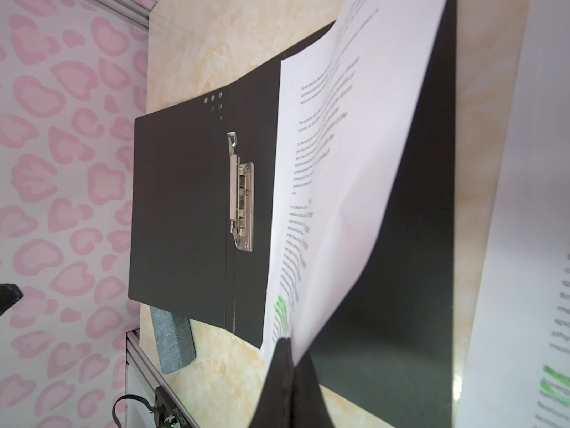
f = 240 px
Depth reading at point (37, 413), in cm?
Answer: 51.9 cm
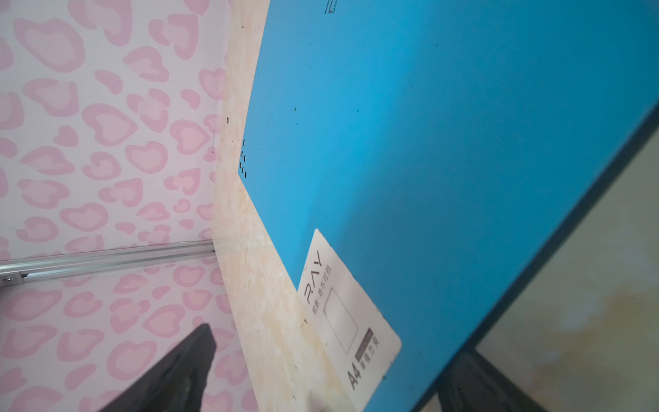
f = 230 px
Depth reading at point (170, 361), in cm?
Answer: 7.3 cm
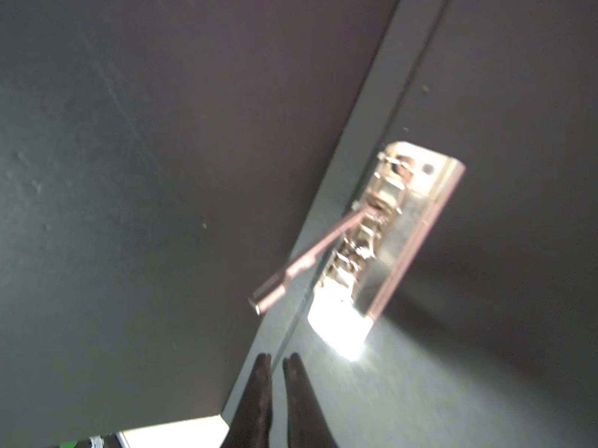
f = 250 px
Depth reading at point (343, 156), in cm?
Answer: 13.1 cm
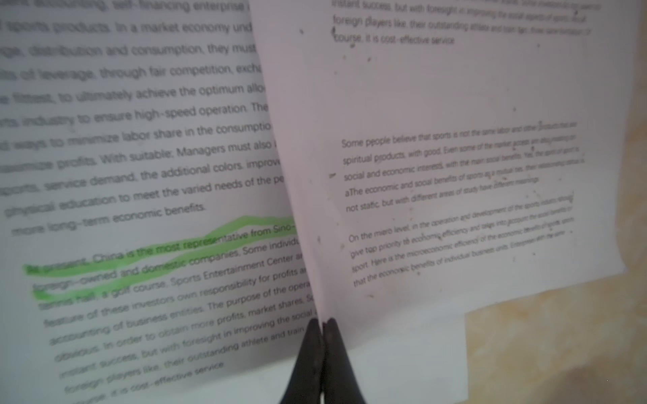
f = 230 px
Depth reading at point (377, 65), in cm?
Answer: 9.4 cm
